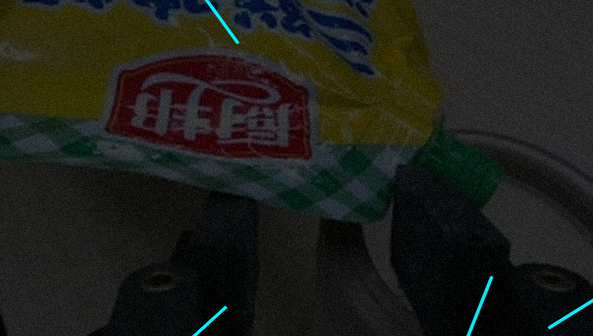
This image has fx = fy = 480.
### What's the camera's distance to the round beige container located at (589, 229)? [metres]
0.122 meters

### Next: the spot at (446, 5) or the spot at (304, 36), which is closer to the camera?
the spot at (304, 36)

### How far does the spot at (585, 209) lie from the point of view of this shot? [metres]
0.123 meters

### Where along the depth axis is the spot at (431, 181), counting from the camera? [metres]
0.088 meters

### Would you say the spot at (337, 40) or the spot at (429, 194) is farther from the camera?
the spot at (337, 40)

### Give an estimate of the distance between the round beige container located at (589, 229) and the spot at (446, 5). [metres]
0.300 meters

